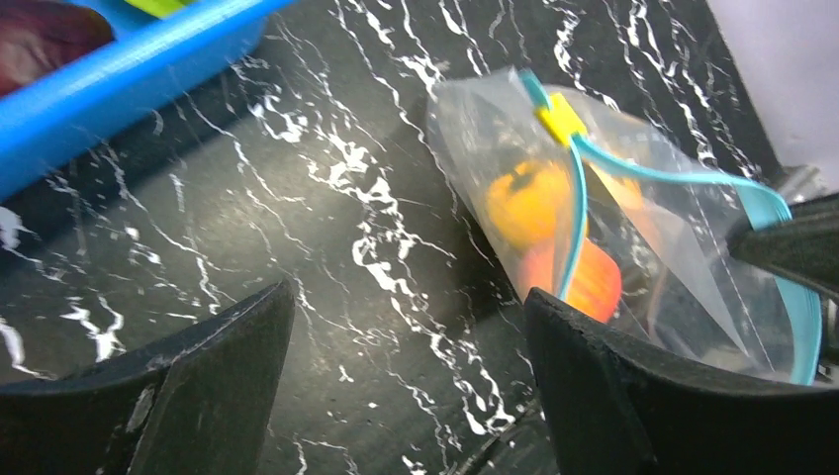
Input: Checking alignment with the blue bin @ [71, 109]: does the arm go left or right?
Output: Left, no doubt.
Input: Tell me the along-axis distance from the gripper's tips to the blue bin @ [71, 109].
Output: It's 76 millimeters.
